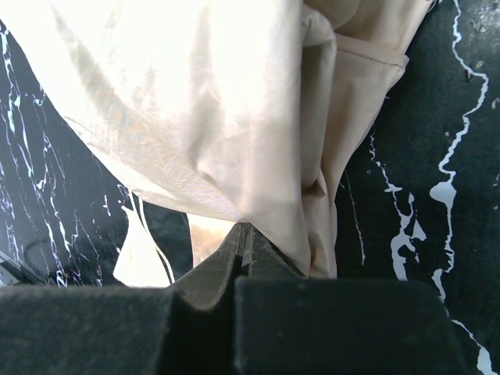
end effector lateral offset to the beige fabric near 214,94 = 0.8cm left
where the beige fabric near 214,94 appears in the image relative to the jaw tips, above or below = above
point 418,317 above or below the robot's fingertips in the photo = below
